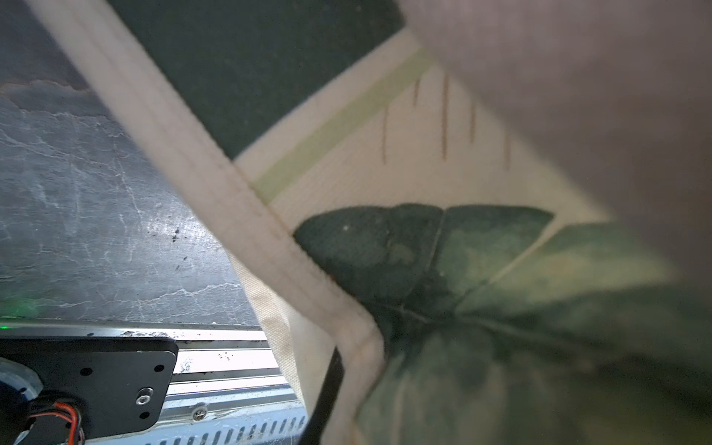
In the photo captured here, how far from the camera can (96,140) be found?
0.145 meters

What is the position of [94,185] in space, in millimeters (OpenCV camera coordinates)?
(-157, -17, 150)

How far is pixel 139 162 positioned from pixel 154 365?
0.141 meters

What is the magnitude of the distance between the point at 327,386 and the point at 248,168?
0.197ft

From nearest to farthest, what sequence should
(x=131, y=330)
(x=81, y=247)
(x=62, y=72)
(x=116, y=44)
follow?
(x=116, y=44)
(x=62, y=72)
(x=81, y=247)
(x=131, y=330)

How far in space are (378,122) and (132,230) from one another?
0.616ft

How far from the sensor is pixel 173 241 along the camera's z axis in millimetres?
177

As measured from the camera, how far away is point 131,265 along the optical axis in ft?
0.556

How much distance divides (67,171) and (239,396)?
21.6 centimetres

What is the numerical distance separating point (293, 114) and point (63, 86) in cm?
16.8

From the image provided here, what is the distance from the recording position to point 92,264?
0.524 feet

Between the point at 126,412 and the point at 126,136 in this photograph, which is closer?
the point at 126,136

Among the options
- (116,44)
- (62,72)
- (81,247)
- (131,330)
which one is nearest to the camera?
(116,44)

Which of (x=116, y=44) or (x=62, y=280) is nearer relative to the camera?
(x=116, y=44)

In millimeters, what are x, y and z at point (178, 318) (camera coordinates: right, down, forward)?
(-137, 74, 193)

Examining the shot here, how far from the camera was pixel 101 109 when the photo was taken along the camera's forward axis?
142 mm

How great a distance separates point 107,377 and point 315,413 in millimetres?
201

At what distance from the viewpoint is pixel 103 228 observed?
0.157 m

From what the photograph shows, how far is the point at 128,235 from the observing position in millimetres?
164

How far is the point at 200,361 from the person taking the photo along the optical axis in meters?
0.211

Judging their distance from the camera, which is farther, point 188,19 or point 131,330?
point 131,330

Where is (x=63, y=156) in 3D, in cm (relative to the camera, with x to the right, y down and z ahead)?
(-16.5, -3.2, 14.1)

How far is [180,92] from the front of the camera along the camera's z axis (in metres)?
0.054
